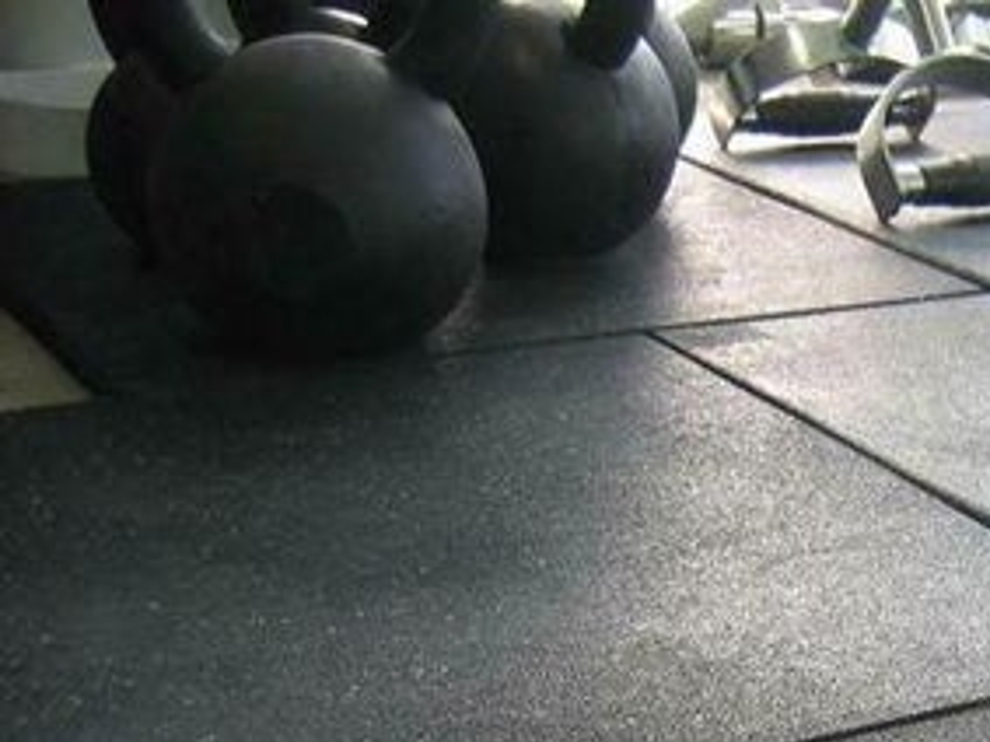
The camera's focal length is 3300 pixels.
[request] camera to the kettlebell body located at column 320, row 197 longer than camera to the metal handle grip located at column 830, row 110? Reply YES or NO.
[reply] NO
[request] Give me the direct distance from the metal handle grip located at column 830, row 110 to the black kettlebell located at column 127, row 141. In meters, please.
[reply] About 0.710 m apart.
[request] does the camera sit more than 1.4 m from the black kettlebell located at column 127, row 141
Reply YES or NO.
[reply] YES
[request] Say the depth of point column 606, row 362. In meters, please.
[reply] The camera is 2.010 m from point column 606, row 362.
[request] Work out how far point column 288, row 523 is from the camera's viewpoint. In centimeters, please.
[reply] 175.0 cm or so.
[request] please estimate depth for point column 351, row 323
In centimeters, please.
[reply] 193.7 cm from the camera.
